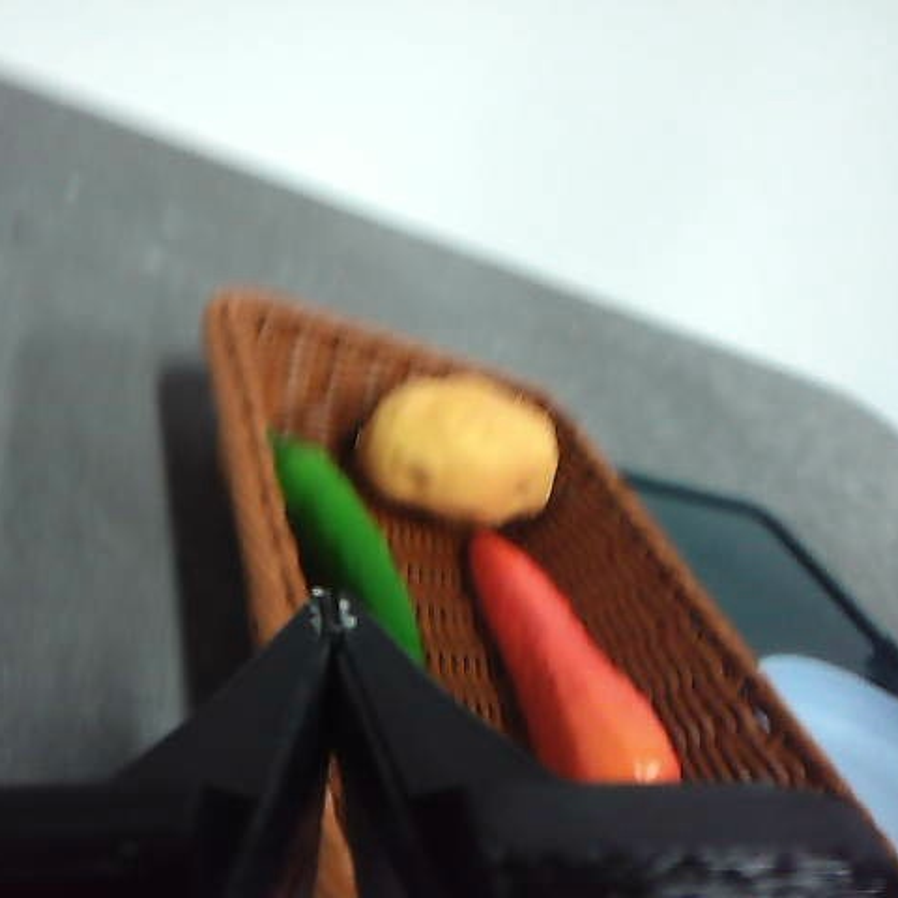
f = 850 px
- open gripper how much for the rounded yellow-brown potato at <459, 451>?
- 8.9cm
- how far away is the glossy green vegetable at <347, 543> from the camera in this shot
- Its depth is about 29.4cm.
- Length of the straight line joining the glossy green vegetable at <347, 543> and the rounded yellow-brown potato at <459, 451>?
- They're about 7.7cm apart.
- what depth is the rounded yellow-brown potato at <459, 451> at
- The camera is 34.6cm from the rounded yellow-brown potato at <459, 451>.
